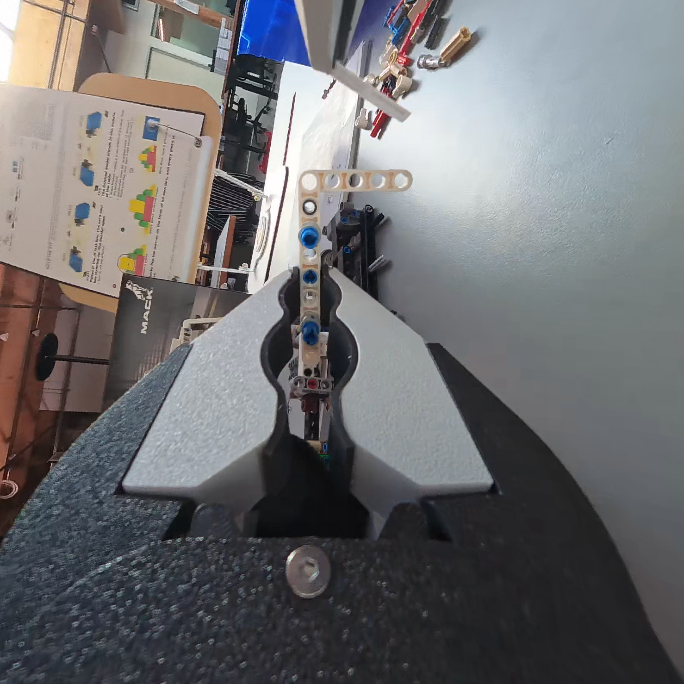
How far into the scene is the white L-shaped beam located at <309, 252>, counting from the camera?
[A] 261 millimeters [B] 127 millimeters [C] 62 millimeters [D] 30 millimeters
[B] 127 millimeters
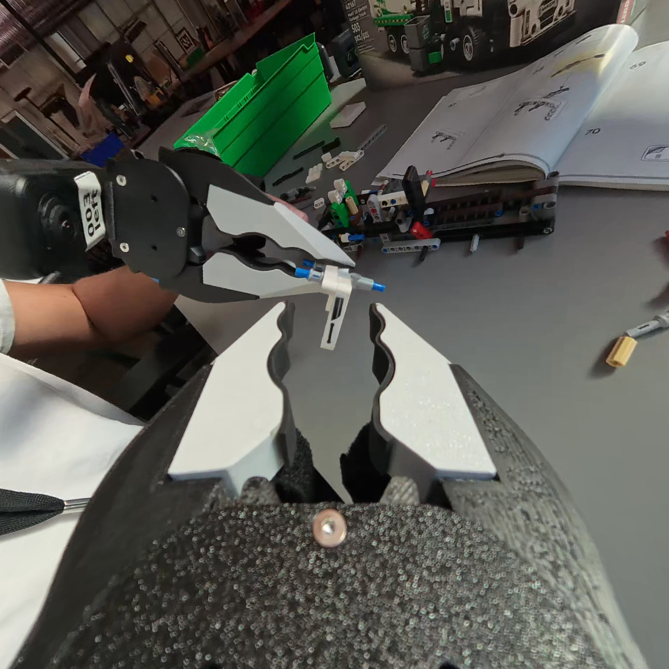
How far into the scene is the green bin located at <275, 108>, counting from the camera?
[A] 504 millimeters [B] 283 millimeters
[A] 504 millimeters
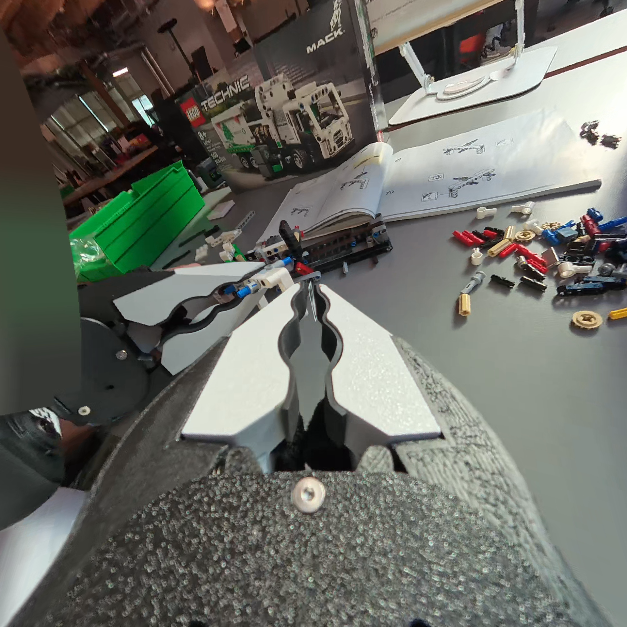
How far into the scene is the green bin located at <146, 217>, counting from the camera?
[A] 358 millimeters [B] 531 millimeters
[B] 531 millimeters
